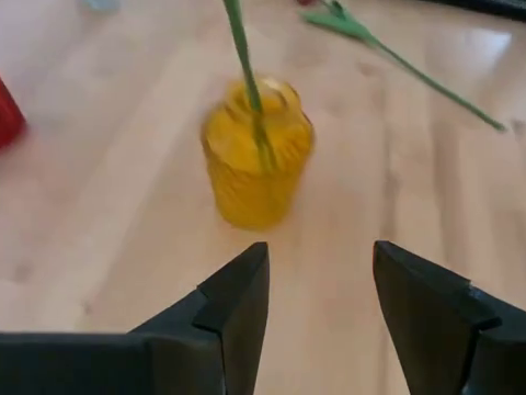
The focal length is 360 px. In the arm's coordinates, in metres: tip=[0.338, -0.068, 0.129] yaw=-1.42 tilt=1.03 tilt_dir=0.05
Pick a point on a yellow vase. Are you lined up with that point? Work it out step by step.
Yellow vase: pixel (254, 154)
Spot straight below the gripper: (268, 371)
Offset right in the picture: about -0.021 m
Offset up in the picture: about 0.094 m
Picture right, in the arm's axes = (cos(yaw), sin(yaw)) = (cos(-1.42), sin(-1.42)) = (0.150, -0.989)
Picture up, in the arm's axes = (-sin(yaw), cos(yaw)) = (0.989, 0.150)
Move = offset right * picture right + offset up * picture up = -0.021 * (0.150, -0.989) + 0.094 * (0.989, 0.150) = (0.090, 0.035) m
Goal = tip + move = (0.338, -0.068) + (0.090, 0.035) = (0.428, -0.033) m
Distance to move = sqrt(0.090^2 + 0.035^2) = 0.097 m
Lined up (within 0.02 m)? 0.097 >= 0.02, so no
